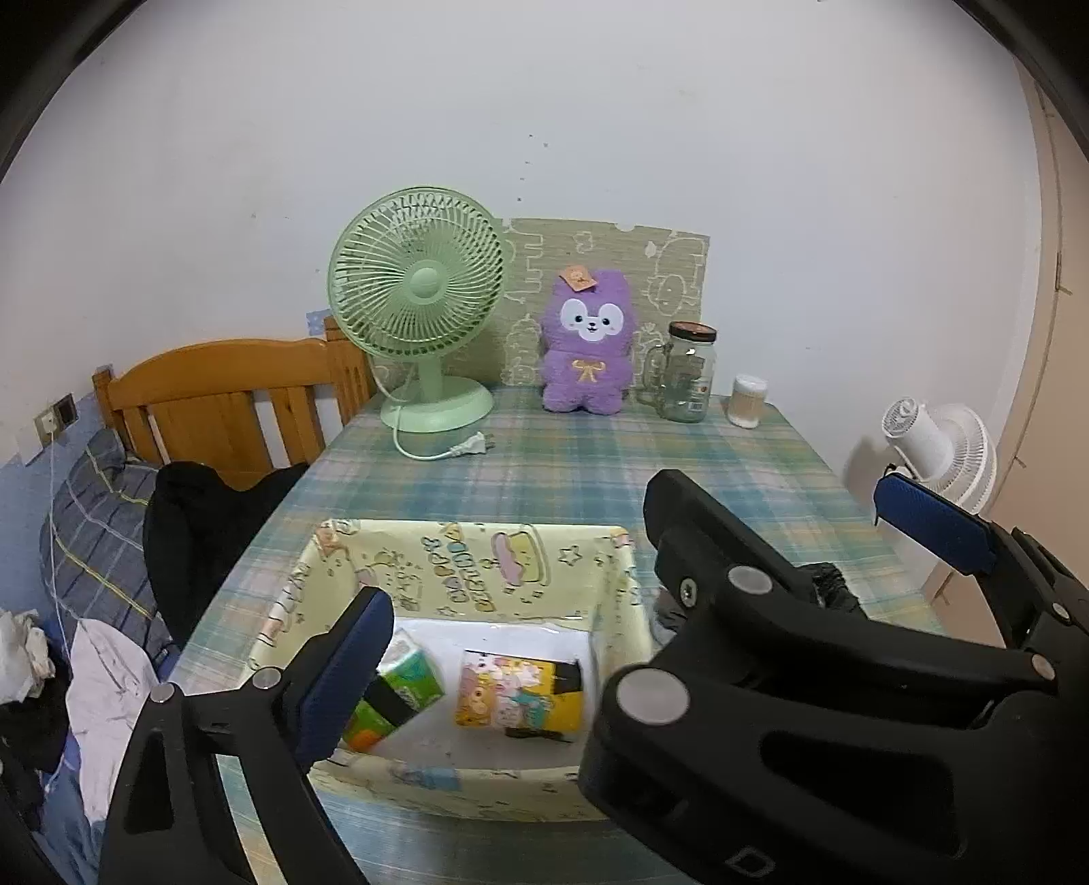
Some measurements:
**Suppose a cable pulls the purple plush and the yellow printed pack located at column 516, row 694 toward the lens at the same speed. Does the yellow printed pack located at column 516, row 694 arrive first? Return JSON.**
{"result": "yes"}

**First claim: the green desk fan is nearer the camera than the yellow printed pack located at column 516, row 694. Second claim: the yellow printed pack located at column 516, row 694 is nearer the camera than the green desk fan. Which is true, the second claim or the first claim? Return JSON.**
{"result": "the second claim"}

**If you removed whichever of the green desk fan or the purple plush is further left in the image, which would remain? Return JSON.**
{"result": "the purple plush"}

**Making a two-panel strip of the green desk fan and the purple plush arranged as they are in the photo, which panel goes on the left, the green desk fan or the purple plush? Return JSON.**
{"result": "the green desk fan"}

